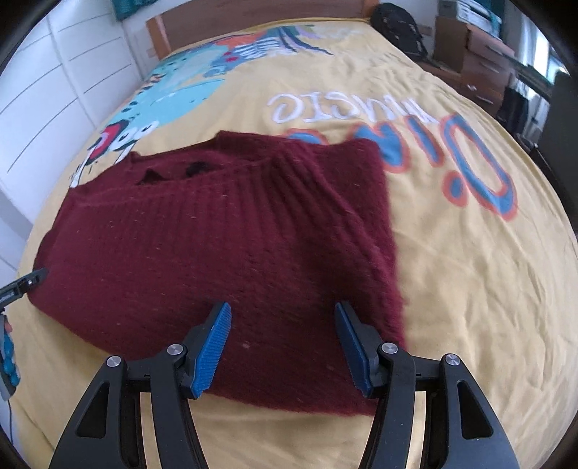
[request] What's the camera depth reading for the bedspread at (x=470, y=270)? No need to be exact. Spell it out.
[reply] fourteen centimetres
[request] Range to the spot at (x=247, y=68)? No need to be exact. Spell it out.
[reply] fifty centimetres
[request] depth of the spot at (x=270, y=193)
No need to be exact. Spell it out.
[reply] sixteen centimetres
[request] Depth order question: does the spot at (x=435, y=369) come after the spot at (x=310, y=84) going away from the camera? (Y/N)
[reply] N
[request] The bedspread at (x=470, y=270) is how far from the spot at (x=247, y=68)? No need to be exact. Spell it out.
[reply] seventy centimetres
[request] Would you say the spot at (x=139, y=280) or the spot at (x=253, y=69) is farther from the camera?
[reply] the spot at (x=253, y=69)
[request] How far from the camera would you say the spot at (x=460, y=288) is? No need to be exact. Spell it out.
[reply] thirteen centimetres
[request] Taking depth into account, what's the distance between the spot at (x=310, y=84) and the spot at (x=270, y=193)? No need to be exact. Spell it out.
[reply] thirty-four centimetres
